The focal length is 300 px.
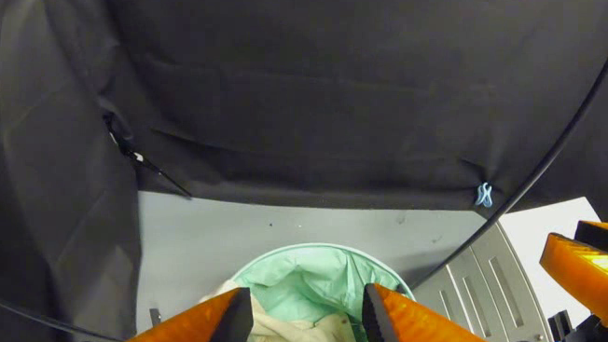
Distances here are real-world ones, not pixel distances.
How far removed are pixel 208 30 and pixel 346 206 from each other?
0.858 meters

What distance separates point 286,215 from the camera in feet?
3.679

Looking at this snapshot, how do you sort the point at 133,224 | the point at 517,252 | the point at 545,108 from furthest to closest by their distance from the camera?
1. the point at 133,224
2. the point at 545,108
3. the point at 517,252

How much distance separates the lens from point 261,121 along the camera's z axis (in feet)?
2.787

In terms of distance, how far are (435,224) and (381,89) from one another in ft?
2.435

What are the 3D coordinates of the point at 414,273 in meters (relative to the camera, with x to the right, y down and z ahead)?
(0.414, 0.442, 1.010)

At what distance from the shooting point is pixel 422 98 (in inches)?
29.56

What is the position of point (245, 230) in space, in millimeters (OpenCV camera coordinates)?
(-213, 248, 1056)

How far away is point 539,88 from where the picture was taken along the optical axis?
0.636m

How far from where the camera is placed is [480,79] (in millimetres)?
667

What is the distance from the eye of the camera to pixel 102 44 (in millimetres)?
587

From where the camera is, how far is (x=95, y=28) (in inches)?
21.36

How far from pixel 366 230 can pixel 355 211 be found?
102 millimetres

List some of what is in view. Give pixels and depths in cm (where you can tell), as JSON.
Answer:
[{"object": "green laundry hamper", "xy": [310, 280]}, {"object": "grey floor", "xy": [198, 247], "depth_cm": 98.1}]

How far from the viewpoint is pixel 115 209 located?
841 mm

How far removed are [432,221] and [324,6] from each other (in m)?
1.026

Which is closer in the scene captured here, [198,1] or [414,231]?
[198,1]

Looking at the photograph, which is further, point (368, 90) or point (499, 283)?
point (368, 90)
